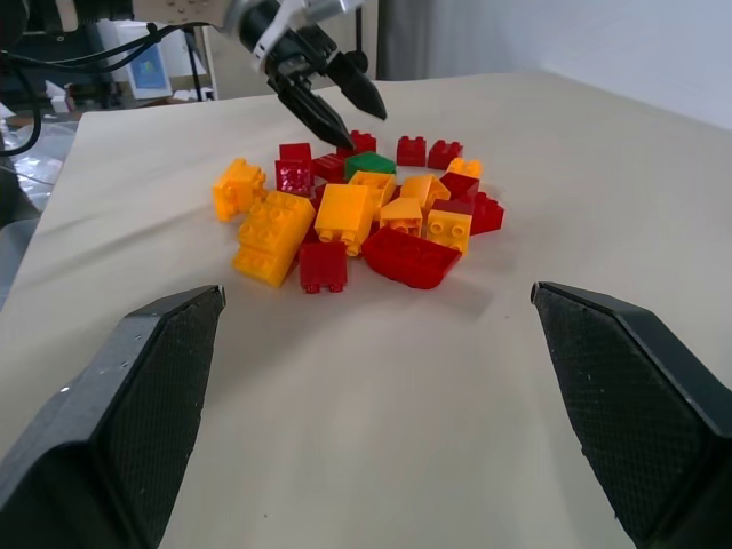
How far away does the spot at column 527, row 261 sit from the point where this was shot? Give it in centimeters. Just the number.
33.5
Next, the distance between the spot at column 371, row 380 and the spot at column 527, row 261. Give it in centimeters. Just the number.
16.4
Need depth of the spot at column 371, row 380 from the camera. Give it in centimeters. Just the number.
24.2
